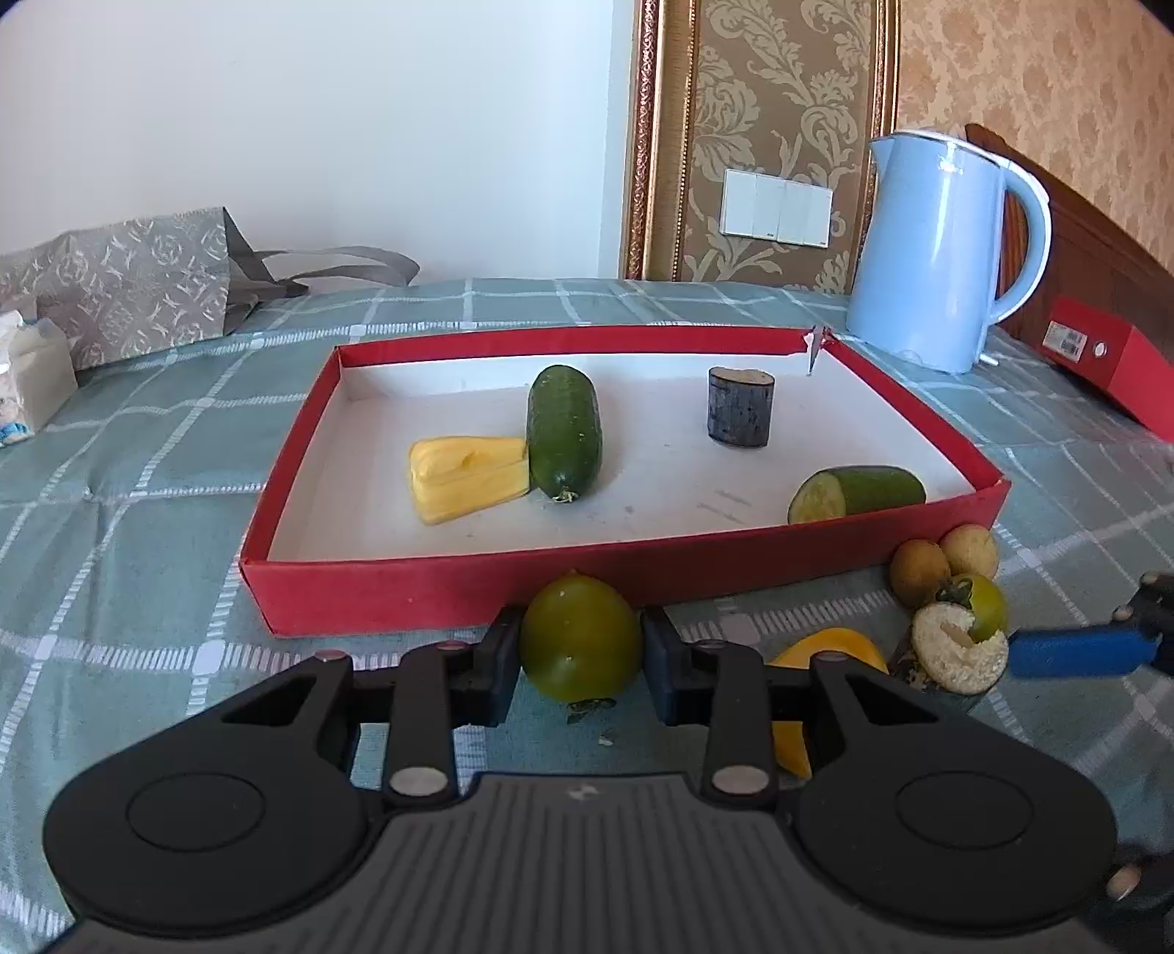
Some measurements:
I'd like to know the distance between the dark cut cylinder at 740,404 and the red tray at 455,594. Best guess: 18.1 cm.
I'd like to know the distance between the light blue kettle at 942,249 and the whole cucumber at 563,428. Best guess: 43.9 cm.
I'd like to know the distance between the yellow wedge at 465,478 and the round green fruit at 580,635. Best guess: 9.4 cm.
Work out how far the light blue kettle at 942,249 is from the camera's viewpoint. About 40.1 cm from the camera.
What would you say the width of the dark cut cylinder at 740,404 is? Close to 3.3 cm.
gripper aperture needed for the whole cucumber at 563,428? Best guess: 3.2 cm.
